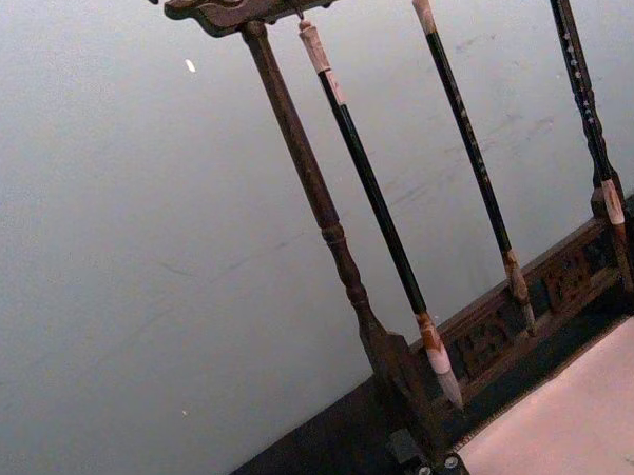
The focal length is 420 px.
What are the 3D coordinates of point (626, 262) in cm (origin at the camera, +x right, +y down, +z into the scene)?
(21.9, 1.8, 29.1)

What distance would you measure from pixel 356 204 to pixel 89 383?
0.951 feet

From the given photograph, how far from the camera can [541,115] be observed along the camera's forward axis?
18.40 inches

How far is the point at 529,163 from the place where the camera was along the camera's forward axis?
1.561 ft

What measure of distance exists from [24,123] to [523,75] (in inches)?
18.67

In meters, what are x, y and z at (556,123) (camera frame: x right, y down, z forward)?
(0.279, -0.133, 0.477)

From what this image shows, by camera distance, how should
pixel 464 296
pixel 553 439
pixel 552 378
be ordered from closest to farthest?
1. pixel 553 439
2. pixel 552 378
3. pixel 464 296

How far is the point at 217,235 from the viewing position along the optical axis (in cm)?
37.2

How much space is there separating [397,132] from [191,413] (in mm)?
338

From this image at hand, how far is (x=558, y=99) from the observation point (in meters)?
0.471

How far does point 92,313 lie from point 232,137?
0.190 metres

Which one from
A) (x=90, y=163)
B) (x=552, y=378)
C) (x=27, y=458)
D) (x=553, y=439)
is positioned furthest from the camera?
(x=27, y=458)

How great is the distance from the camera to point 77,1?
29.7cm

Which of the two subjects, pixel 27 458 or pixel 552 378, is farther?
pixel 27 458

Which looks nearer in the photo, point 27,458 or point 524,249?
point 27,458

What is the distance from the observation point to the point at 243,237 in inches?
14.96

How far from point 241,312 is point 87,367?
138mm

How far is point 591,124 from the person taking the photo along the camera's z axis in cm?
27.9

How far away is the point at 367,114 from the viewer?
1.296 ft

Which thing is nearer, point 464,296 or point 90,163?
point 90,163

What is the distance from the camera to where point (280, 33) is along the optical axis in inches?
13.78

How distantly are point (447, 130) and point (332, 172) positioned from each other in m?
0.135

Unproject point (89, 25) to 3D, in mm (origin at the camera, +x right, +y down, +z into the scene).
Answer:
(-169, -157, 302)
